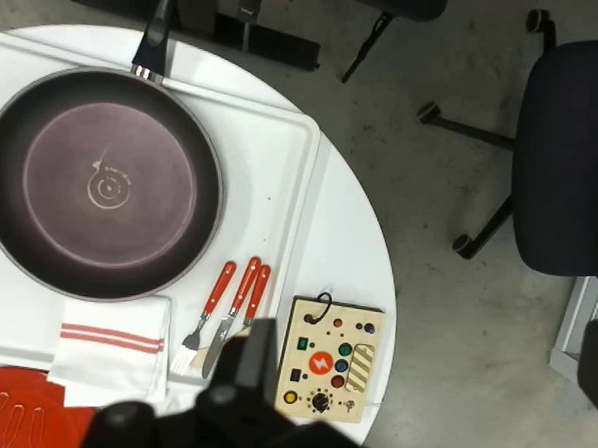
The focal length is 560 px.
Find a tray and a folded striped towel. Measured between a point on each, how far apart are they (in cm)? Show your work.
Tray: at (260, 168), depth ~ 81.1 cm
Folded striped towel: at (112, 357), depth ~ 84.5 cm
Difference across the image ~ 36.1 cm
Depth difference = 84.5 - 81.1 = 3.4 cm
Total distance = sqrt(difference across the image**2 + depth difference**2) = sqrt(36.1**2 + 3.4**2) = 36.3 cm
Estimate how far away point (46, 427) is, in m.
0.85
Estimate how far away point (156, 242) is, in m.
0.81
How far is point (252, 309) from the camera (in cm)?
84.5
